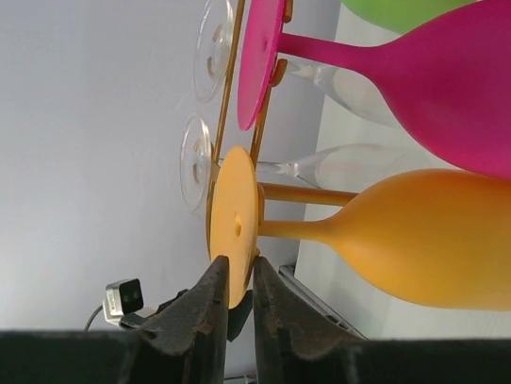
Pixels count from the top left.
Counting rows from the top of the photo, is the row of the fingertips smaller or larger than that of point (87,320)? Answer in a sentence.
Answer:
The row number is smaller for the fingertips.
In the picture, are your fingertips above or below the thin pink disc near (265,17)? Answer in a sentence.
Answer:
In the picture, the fingertips are below the thin pink disc near (265,17).
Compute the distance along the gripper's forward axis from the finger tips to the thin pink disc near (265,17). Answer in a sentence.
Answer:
Projected onto the approach axis, the distance from the fingertips to the thin pink disc near (265,17) comes to 2.8 in.
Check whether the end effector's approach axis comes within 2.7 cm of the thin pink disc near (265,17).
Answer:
no
